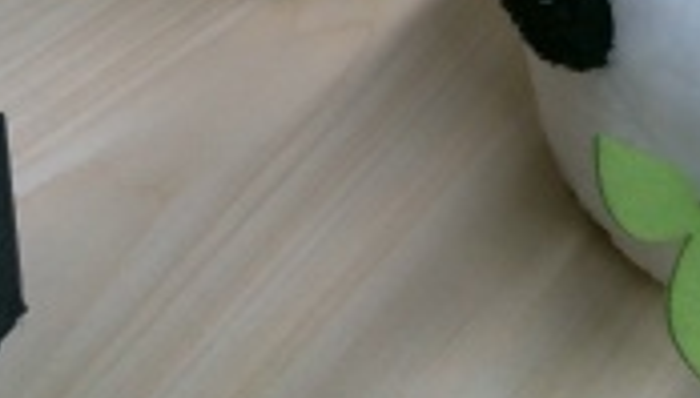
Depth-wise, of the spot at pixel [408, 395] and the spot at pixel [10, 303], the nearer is the spot at pixel [10, 303].
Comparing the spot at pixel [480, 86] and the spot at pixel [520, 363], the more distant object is the spot at pixel [480, 86].
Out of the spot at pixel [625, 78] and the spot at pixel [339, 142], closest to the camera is the spot at pixel [625, 78].
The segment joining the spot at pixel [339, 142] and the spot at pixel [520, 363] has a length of 7 centimeters.
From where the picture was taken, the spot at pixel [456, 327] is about 22 centimeters away.
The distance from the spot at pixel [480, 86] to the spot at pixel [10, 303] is 18 centimeters.
